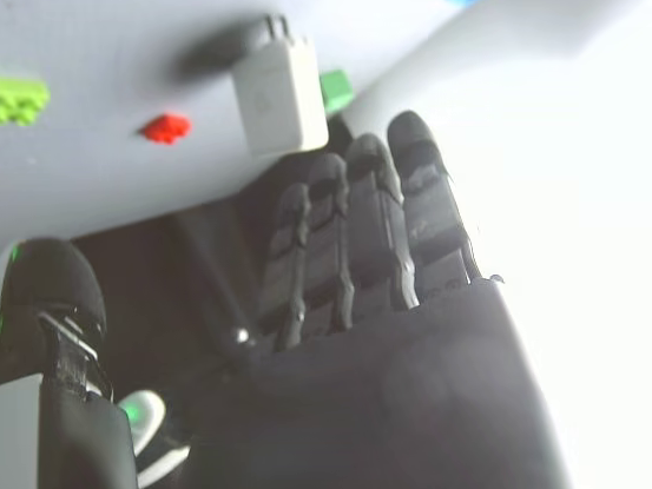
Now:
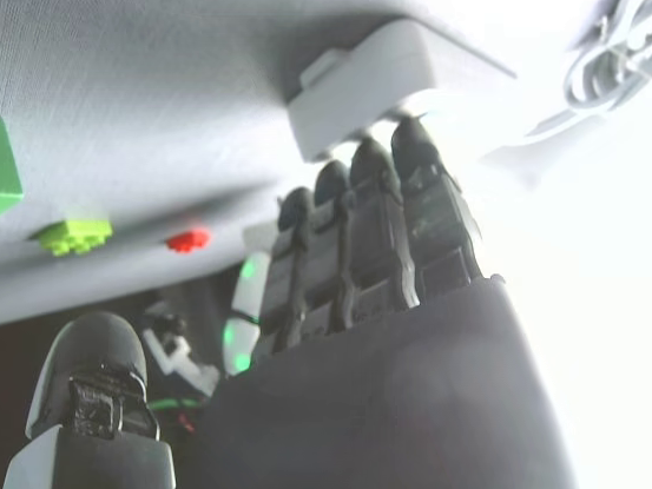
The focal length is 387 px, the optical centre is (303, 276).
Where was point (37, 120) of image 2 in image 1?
out of view
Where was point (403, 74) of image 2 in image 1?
out of view
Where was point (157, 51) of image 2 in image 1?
out of view
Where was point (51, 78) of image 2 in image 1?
out of view
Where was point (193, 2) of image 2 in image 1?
out of view
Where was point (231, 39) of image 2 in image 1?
out of view
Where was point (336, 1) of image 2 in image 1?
out of view
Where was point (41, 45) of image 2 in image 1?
out of view
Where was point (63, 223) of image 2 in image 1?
out of view
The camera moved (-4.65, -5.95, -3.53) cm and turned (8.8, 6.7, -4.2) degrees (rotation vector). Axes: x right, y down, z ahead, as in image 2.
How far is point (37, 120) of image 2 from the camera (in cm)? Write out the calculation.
Match in image 1: out of view, so can't triangulate
Depth ~ 13.6 cm
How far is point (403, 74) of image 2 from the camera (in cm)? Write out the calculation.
Match in image 1: out of view, so can't triangulate
Depth ~ 14.5 cm
